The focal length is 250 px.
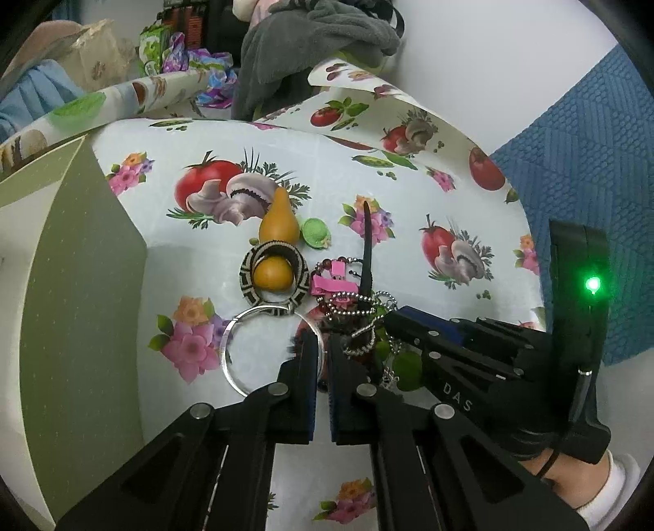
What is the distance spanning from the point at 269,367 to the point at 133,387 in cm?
9.5

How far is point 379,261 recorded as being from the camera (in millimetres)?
219

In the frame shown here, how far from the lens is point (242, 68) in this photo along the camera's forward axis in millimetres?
529

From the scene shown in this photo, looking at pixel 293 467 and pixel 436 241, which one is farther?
pixel 436 241

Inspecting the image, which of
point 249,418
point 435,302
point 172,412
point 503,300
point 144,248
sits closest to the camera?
point 249,418

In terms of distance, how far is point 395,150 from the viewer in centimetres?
37.9

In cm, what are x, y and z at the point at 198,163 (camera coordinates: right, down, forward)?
(-11.4, -10.3, 19.9)

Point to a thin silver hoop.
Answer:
[245, 351]

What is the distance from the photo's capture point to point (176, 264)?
16.1 cm

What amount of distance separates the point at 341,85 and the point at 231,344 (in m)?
0.39

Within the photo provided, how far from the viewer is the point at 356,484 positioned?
137 mm

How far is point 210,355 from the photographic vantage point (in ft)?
0.48

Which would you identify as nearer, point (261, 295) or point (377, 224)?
point (261, 295)

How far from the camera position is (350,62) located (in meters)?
0.41

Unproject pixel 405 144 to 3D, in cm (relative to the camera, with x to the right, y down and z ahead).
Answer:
(14.4, -22.3, 37.6)

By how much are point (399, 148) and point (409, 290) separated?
286mm

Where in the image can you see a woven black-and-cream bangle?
(274, 278)

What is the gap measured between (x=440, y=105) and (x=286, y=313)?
632 millimetres

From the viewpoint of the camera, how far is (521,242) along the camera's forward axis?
9.88 inches
